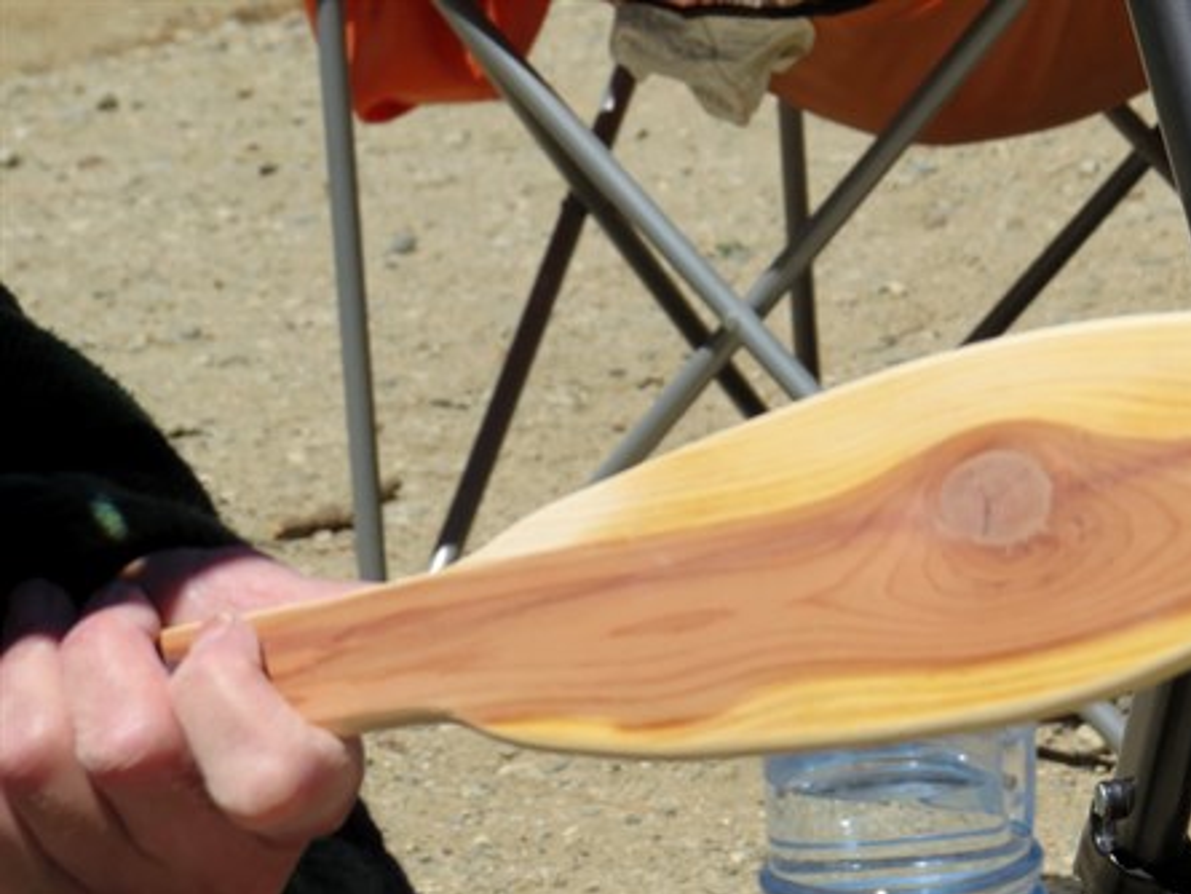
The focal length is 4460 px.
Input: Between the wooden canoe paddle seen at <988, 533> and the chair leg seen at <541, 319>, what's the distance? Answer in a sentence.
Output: The vector from the wooden canoe paddle seen at <988, 533> to the chair leg seen at <541, 319> has a length of 1.62m.
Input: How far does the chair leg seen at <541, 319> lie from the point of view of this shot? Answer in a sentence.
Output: As far as I can tell, the chair leg seen at <541, 319> is 2.70m from the camera.
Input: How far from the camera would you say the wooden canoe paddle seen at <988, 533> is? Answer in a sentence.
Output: As far as I can tell, the wooden canoe paddle seen at <988, 533> is 1.11m from the camera.
